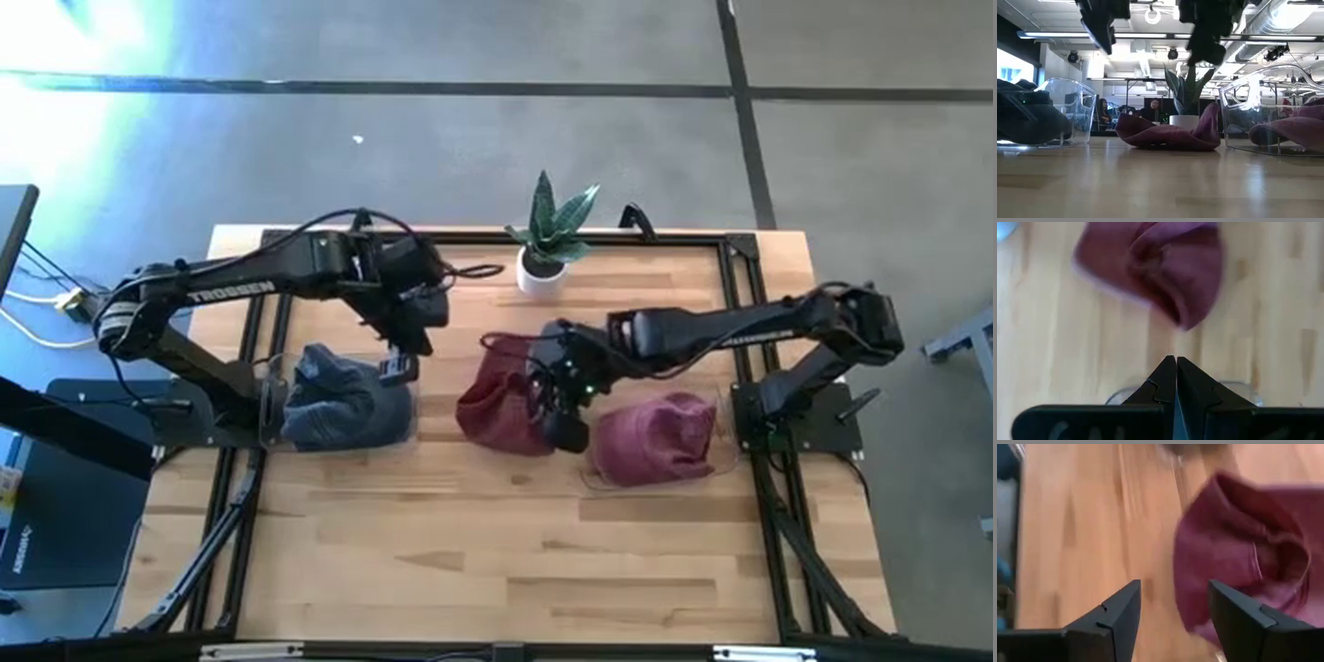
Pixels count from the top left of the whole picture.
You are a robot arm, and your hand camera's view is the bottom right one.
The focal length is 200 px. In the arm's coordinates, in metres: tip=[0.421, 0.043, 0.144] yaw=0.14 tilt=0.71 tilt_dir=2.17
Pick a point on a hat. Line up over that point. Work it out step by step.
Hat: at (1252, 565)
Where the gripper would land: (1209, 598)
Error right in the image ≈ 0.053 m
Error up in the image ≈ 0.036 m
Image right, in the arm's axes = (cos(yaw), sin(yaw)) = (cos(0.14), sin(0.14)) = (0.990, 0.140)
Image up, in the arm's axes = (-sin(yaw), cos(yaw)) = (-0.140, 0.990)
Move = error right × image right + error up × image up = 0.053 × (0.990, 0.140) + 0.036 × (-0.140, 0.990) = (0.047, 0.043) m
New position = tip + move = (0.421, 0.043) + (0.047, 0.043) = (0.468, 0.086) m
Length of the move = √(0.047² + 0.043²) = 0.064 m
Lined up before the move (within 0.02 m)? 0.064 ≥ 0.02, so no
